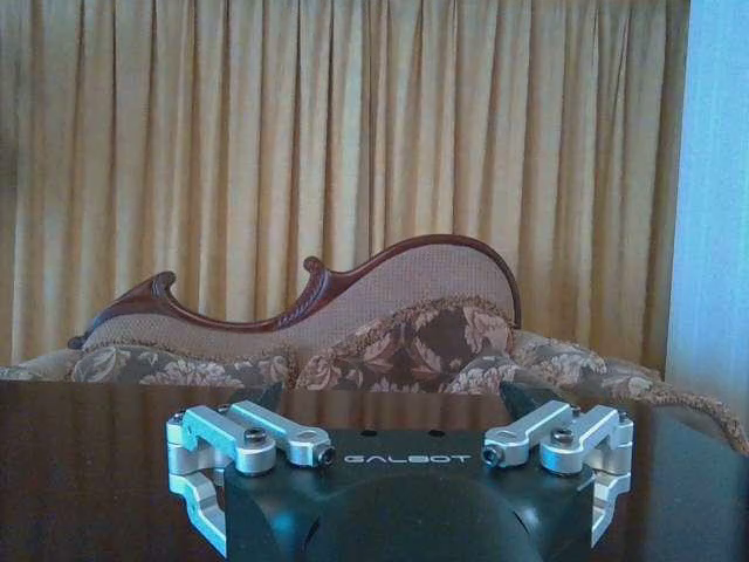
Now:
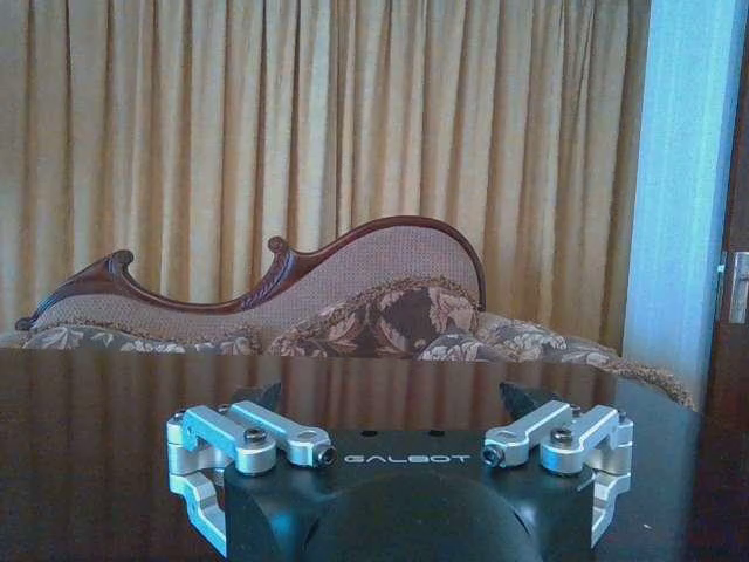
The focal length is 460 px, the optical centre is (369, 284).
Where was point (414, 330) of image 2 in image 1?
[450, 350]
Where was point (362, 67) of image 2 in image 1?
[393, 86]
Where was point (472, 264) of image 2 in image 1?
[507, 281]
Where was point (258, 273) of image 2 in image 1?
[293, 293]
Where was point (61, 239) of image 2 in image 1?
[107, 259]
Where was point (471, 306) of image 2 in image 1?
[506, 325]
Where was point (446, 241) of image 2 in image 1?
[480, 259]
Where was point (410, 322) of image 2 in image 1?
[445, 342]
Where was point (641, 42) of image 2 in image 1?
[681, 50]
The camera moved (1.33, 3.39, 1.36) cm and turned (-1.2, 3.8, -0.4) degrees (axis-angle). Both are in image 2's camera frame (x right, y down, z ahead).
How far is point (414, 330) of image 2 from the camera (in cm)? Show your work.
Same point in image 1: (450, 350)
Lens distortion: small
Without the rotation = (450, 350) rotated by (1.2, -3.8, 0.4) degrees = (418, 340)
Parallax in y = 340 − 330 = 10 px
Pixels from centre = 340 − 284 = 56 px
Depth = (focal length × move down − pixels from centre × move ahead) ÷ parallax = (460 × 3.39 − 56 × 1.36) ÷ 10 = (1559.4 − 76.16) ÷ 10 = 1483.24 ÷ 10 = 148.3 cm
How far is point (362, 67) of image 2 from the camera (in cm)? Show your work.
Same point in image 1: (393, 86)
Lens distortion: small
Without the rotation = (393, 86) rotated by (1.2, -3.8, 0.4) degrees = (364, 75)
Parallax in y = 75 − 67 = 8 px, too small to triangulate
Depth ≈ 221.6 cm
